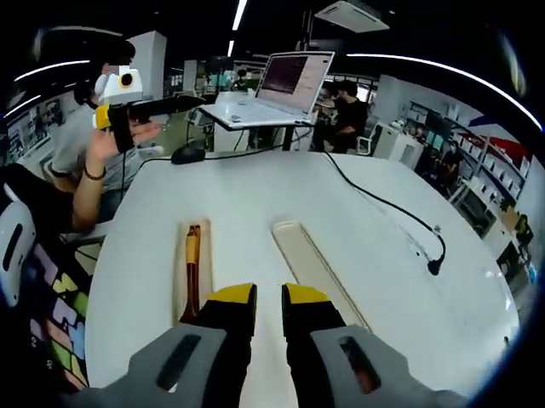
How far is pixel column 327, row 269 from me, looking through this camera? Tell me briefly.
Approximately 24.0 centimeters.

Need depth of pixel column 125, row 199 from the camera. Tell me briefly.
Roughly 29.7 centimeters.

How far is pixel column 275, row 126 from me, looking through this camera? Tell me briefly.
I'd estimate 44.8 centimeters.

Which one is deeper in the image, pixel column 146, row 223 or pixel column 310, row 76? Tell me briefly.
I'd go with pixel column 310, row 76.

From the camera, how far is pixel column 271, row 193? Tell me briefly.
Maybe 37.6 centimeters.

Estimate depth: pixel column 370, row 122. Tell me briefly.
It's about 195.4 centimeters away.

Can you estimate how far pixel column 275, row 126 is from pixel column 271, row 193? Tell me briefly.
Just about 19.8 centimeters.

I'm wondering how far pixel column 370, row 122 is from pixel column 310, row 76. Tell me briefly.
Close to 204.7 centimeters.

